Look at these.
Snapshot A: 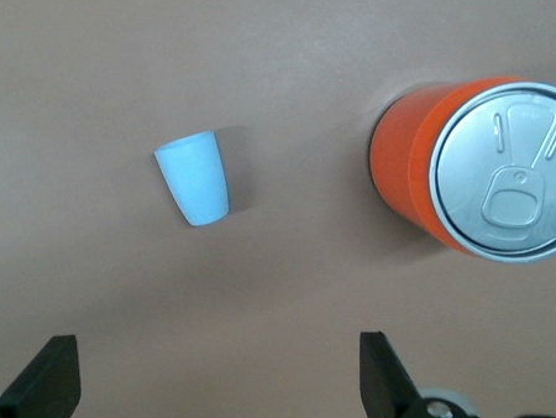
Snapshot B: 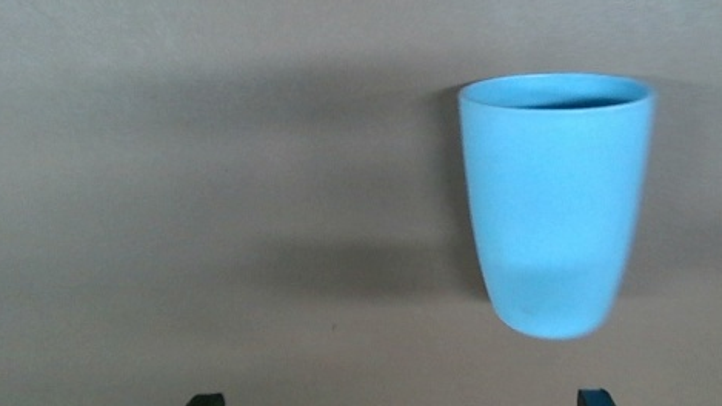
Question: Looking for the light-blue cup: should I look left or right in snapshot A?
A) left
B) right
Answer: A) left

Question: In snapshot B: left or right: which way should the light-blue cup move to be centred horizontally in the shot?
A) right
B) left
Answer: B) left

